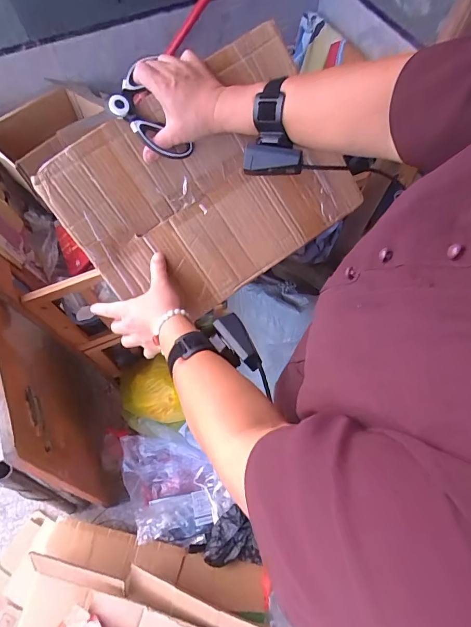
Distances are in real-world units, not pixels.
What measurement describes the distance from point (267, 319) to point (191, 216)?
0.424 m

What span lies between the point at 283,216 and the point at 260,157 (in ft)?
0.422

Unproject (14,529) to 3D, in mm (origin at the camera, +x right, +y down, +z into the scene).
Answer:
(-762, 746, 1236)

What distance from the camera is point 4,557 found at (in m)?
1.153

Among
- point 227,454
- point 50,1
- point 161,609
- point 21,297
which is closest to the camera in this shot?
point 227,454

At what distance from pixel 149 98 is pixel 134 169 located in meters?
0.094

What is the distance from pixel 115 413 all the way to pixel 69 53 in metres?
1.199

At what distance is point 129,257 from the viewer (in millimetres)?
510

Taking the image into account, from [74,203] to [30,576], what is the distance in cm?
120.1

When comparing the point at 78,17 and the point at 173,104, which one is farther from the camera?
the point at 78,17

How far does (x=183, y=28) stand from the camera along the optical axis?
3.382 feet

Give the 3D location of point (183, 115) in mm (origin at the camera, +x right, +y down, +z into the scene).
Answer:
(-66, -252, 455)

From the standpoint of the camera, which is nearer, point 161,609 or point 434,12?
point 434,12

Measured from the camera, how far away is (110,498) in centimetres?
123.9

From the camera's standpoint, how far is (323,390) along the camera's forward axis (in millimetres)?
237

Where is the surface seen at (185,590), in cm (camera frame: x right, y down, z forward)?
(-14.3, 79.1, 101.9)

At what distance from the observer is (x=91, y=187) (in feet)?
1.590

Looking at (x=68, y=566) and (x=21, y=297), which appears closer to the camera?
(x=21, y=297)

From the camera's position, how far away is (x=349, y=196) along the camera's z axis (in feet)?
1.814

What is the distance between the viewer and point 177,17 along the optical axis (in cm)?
104.1

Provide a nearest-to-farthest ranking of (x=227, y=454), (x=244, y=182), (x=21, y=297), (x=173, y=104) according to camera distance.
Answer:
(x=227, y=454)
(x=173, y=104)
(x=244, y=182)
(x=21, y=297)

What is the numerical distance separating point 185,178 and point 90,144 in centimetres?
13.0

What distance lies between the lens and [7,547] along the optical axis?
3.932 ft
